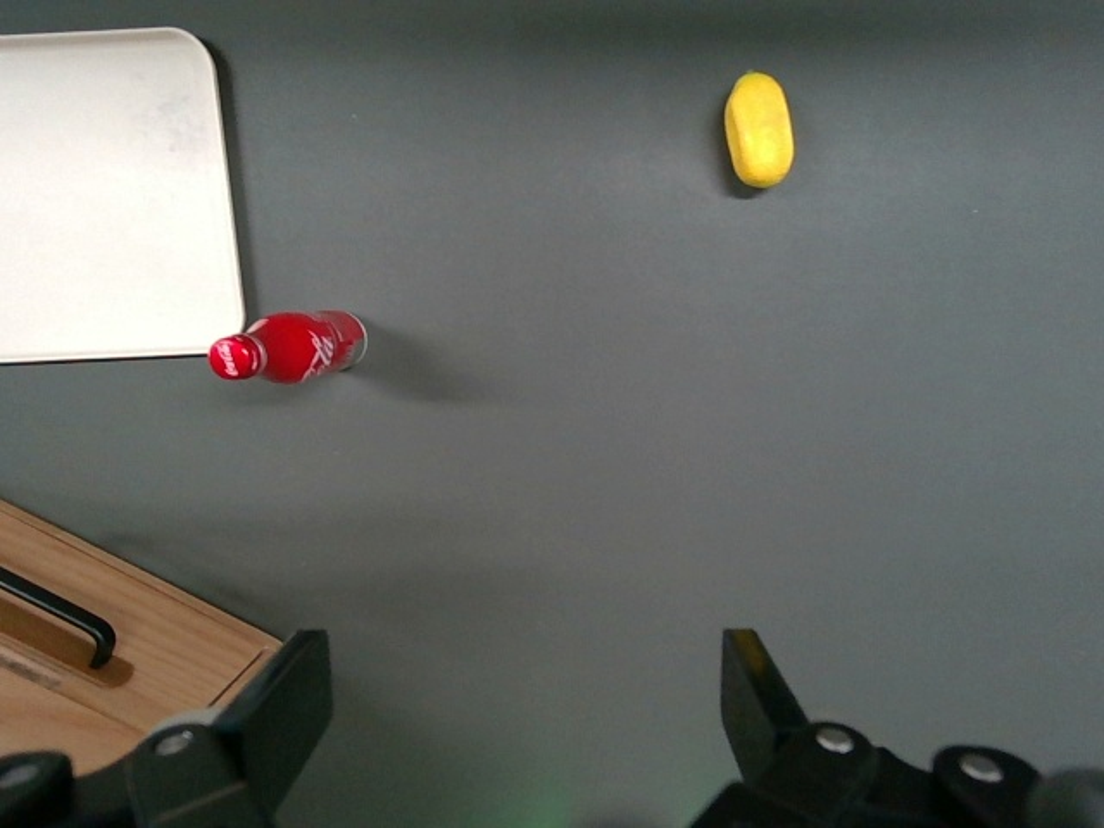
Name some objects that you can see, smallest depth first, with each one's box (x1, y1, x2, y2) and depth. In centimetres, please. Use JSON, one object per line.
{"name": "red soda bottle", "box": [209, 310, 366, 385], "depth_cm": 42.9}
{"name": "yellow oblong object", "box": [724, 72, 794, 188], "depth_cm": 50.0}
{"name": "wooden drawer cabinet", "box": [0, 502, 279, 773], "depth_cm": 55.1}
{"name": "white tray", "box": [0, 28, 243, 362], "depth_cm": 57.0}

